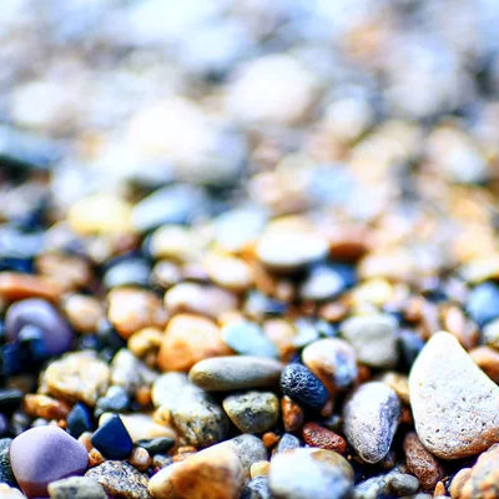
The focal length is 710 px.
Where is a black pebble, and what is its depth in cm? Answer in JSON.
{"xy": [303, 387], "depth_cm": 18.7}
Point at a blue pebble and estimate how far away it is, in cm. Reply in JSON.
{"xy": [248, 339], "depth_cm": 20.5}
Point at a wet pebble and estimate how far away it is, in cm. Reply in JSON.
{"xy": [371, 419], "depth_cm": 18.5}
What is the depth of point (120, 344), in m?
0.212
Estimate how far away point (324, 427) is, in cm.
19.1
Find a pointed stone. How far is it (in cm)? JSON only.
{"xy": [459, 402], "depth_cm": 18.4}
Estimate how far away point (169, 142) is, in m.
0.276
